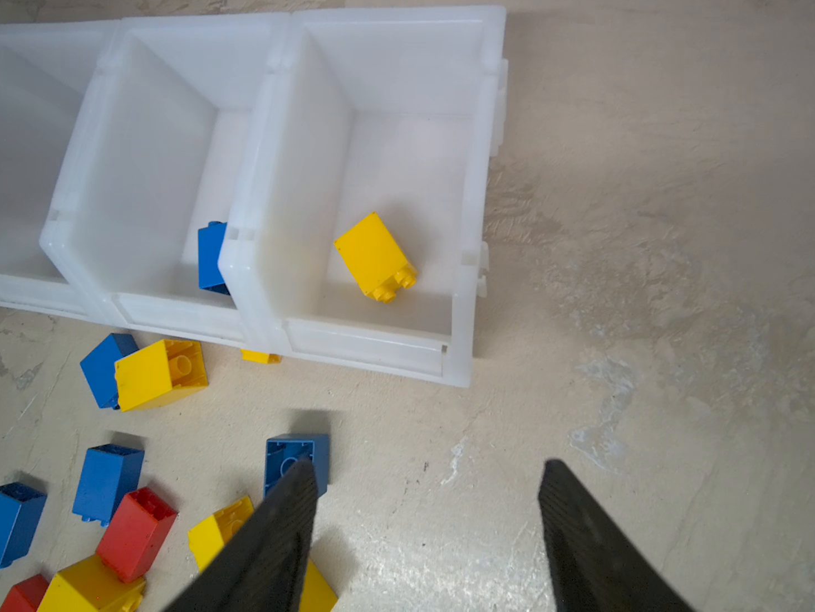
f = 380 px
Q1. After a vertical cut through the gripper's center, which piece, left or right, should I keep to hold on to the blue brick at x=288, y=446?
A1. left

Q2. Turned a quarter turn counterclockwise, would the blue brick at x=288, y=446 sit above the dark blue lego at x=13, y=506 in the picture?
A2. yes

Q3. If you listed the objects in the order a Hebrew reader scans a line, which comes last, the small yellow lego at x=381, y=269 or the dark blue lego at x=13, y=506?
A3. the dark blue lego

